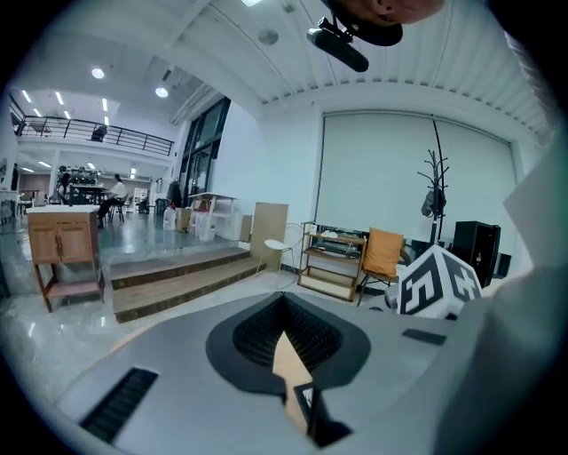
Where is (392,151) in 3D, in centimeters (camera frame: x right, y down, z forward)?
(152.4, -104.4, 140.8)

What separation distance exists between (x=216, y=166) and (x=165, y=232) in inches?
73.46

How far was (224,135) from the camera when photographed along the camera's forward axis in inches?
109.76

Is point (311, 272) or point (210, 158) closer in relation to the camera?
point (311, 272)

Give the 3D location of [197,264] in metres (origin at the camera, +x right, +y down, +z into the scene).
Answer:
(-0.980, 0.433, 1.373)

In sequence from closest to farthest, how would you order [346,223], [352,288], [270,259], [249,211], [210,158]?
1. [352,288]
2. [346,223]
3. [270,259]
4. [249,211]
5. [210,158]

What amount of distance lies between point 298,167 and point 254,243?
1386mm

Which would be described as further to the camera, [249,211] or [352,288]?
[249,211]

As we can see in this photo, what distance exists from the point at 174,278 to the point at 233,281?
649 millimetres

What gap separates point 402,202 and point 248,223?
2.348 m

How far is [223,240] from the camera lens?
7.433 ft

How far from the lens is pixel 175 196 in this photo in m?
4.192

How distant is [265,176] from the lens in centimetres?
217.9

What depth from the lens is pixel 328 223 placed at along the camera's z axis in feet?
6.194

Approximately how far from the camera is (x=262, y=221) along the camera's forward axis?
2.168m

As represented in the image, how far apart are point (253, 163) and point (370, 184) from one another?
6.463ft

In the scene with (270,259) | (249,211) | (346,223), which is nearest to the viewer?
(346,223)

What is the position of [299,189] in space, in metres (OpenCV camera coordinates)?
(0.245, -0.535, 1.887)

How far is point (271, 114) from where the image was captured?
2115 mm

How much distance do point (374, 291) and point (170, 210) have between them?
151.01 inches

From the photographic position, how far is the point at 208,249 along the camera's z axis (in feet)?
5.995

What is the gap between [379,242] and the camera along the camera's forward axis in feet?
4.229

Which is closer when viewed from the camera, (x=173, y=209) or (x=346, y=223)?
(x=346, y=223)
